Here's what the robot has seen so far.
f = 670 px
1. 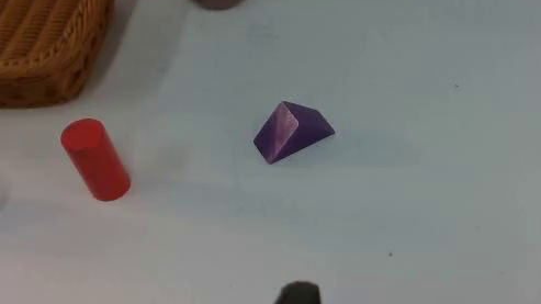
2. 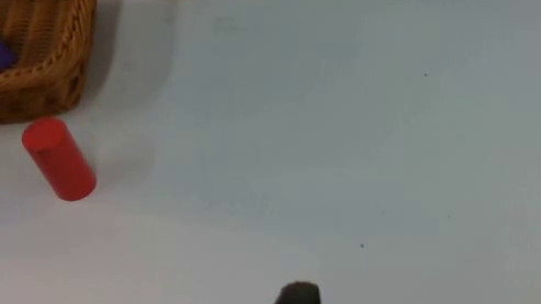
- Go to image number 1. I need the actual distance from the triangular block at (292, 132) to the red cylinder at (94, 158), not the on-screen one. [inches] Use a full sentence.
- The 3D distance between the triangular block at (292, 132) and the red cylinder at (94, 158) comes to 5 inches.
